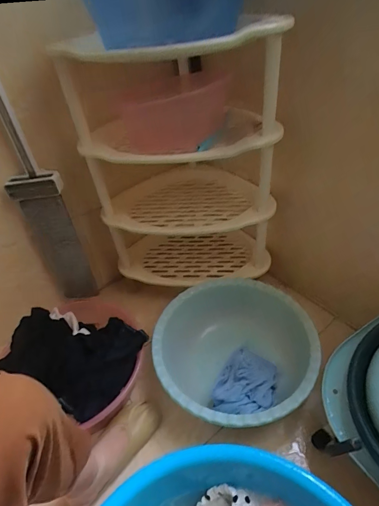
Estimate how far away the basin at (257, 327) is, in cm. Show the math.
Edges: (152, 353), (321, 353)
Physical size ≈ 41.7 cm
Apparent size = 321 - 152 = 169 px
Focal length ≈ 310 px
Distance = focal length * physical size / apparent size = 310 * 41.7 / 169 = 76.5 cm
